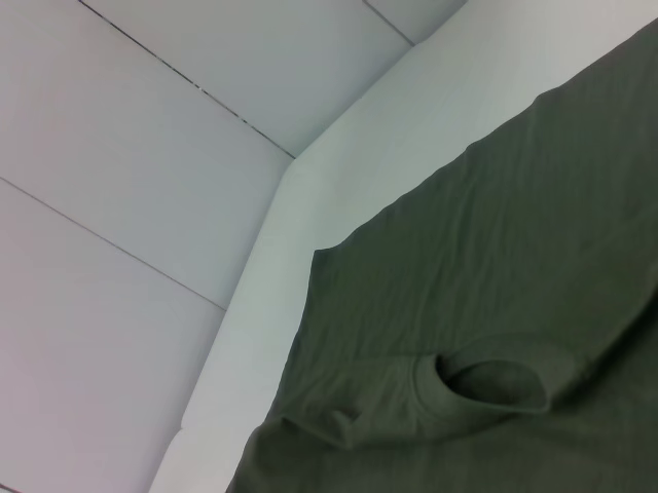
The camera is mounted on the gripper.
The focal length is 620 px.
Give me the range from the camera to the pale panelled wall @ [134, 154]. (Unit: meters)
1.073 meters.
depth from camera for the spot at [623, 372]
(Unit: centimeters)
33.5 centimeters.
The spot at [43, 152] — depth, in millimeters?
985 millimeters.
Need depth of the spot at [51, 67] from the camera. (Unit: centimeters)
103.9 centimeters.
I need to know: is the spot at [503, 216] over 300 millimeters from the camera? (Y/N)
Y.
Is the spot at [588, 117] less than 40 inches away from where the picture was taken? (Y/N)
Y.
